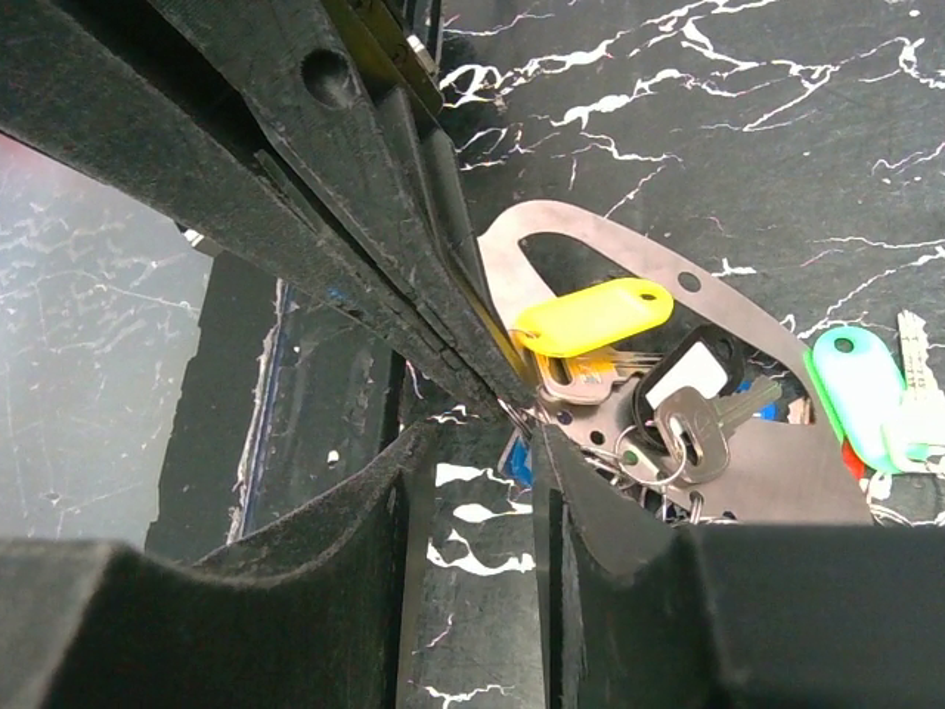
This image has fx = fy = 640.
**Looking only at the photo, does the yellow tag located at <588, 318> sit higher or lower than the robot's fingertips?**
Higher

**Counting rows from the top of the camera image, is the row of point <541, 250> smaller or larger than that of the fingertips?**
Smaller

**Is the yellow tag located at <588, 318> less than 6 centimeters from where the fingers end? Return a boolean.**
True

